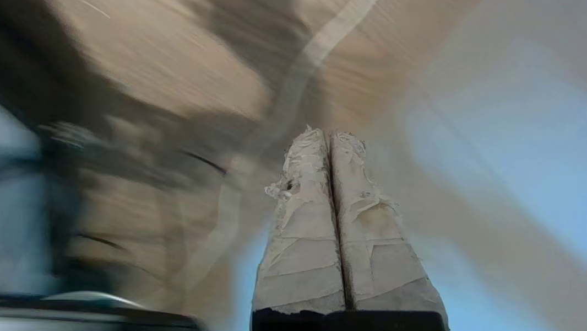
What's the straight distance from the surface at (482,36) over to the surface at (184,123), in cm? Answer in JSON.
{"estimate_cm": 55.0}

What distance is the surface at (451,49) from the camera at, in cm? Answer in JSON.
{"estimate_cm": 64.1}

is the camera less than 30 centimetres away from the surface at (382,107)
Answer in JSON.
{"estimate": false}

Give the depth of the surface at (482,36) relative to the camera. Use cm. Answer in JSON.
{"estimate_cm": 59.7}

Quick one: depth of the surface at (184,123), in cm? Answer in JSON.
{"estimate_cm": 65.6}

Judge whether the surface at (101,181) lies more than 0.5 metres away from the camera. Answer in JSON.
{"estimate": true}

